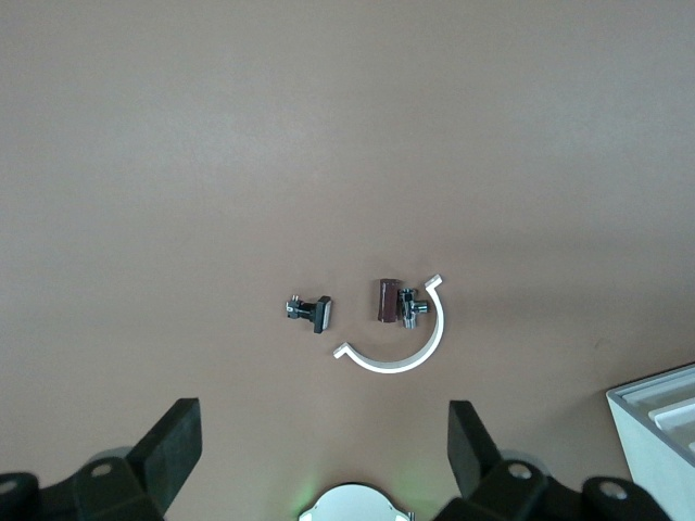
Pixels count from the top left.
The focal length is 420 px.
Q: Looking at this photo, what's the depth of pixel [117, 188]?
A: 62.4 centimeters.
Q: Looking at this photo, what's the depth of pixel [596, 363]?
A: 64.6 centimeters.
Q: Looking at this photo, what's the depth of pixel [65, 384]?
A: 69.1 centimeters.
